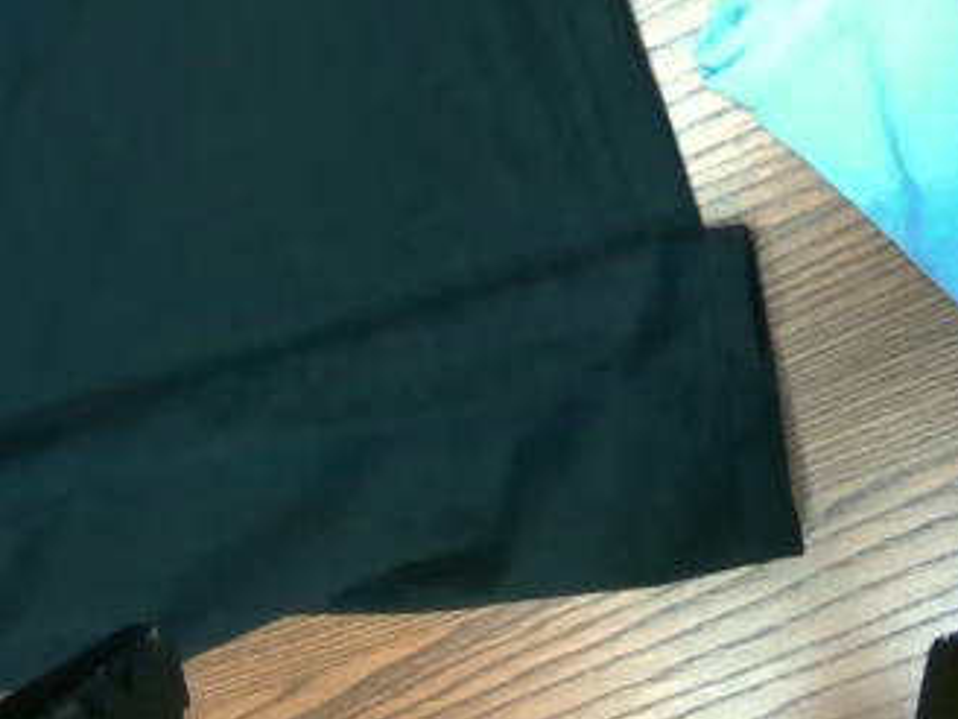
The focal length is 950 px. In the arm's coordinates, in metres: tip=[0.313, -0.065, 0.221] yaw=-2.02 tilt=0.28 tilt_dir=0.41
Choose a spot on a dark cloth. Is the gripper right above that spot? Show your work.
Dark cloth: pixel (191, 305)
Where the gripper would land: (704, 274)
Offset right in the image ≈ -0.192 m
Offset up in the image ≈ -0.020 m
Image right, in the arm's axes = (cos(yaw), sin(yaw)) = (cos(-2.02), sin(-2.02)) = (-0.434, -0.901)
Image up, in the arm's axes = (-sin(yaw), cos(yaw)) = (0.901, -0.434)
Move = offset right * image right + offset up * image up = -0.192 * (-0.434, -0.901) + (-0.020) * (0.901, -0.434) = (0.065, 0.182) m
Goal = tip + move = (0.313, -0.065) + (0.065, 0.182) = (0.378, 0.117) m
Length of the move = sqrt(0.065^2 + 0.182^2) = 0.193 m
Lined up (within 0.02 m)? 0.193 >= 0.02, so no
